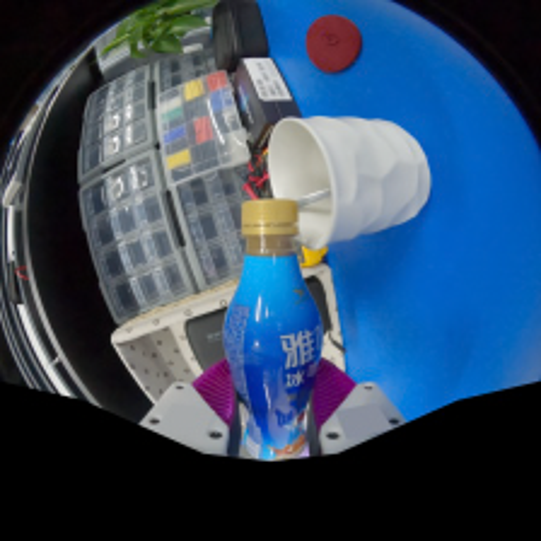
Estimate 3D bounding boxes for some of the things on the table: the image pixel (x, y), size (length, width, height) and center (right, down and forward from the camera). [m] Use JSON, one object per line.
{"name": "white cup", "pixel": [375, 172], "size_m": [0.079, 0.076, 0.095], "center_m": [0.055, -0.065, 0.123]}

